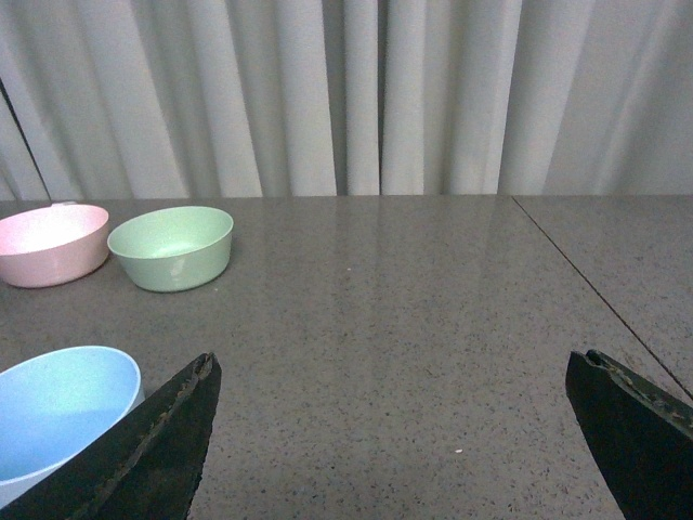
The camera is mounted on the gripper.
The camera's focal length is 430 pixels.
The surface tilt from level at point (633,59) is 85 degrees.
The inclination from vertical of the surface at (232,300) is 90 degrees.
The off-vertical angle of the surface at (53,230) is 28 degrees.
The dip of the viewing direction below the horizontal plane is 29 degrees.
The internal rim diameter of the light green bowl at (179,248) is 11.3 centimetres.
